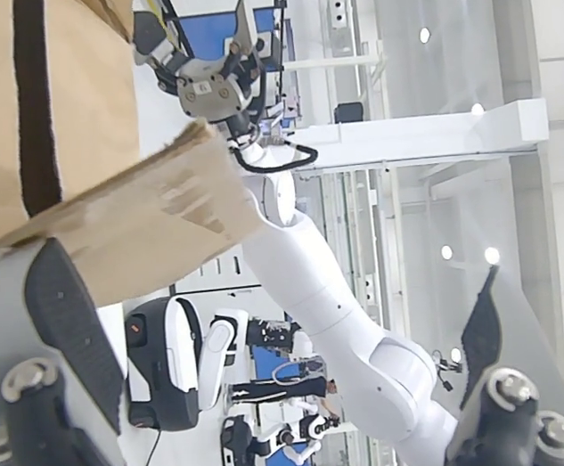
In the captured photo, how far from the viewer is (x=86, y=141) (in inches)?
12.07

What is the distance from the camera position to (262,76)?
445mm

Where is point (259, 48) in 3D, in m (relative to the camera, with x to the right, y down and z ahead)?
(-0.022, -0.186, 0.433)

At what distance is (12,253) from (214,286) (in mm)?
3301

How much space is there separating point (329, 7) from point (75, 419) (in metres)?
6.83

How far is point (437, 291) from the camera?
251.78 inches

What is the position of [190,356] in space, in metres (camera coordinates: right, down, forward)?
(-0.485, 0.660, 2.240)

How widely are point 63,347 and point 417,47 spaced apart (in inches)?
272.75

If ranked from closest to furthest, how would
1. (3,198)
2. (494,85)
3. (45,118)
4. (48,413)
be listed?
(48,413)
(3,198)
(45,118)
(494,85)

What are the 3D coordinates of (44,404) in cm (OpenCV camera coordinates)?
(-4.3, 3.1, 7.5)

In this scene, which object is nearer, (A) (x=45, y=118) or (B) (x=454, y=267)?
(A) (x=45, y=118)

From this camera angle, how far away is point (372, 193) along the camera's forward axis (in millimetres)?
6836

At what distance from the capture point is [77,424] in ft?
0.25

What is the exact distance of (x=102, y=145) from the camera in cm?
33.2

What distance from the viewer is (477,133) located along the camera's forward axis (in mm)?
5340

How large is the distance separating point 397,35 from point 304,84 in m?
1.49

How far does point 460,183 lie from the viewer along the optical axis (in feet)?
19.98

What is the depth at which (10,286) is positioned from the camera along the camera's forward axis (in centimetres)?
8.8

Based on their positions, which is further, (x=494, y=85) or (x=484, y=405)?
(x=494, y=85)

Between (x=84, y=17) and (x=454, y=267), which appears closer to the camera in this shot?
(x=84, y=17)

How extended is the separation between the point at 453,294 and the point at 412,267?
2.335 feet

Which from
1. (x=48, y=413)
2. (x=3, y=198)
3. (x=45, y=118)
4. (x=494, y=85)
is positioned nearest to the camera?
(x=48, y=413)

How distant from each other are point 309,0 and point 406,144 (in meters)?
2.53
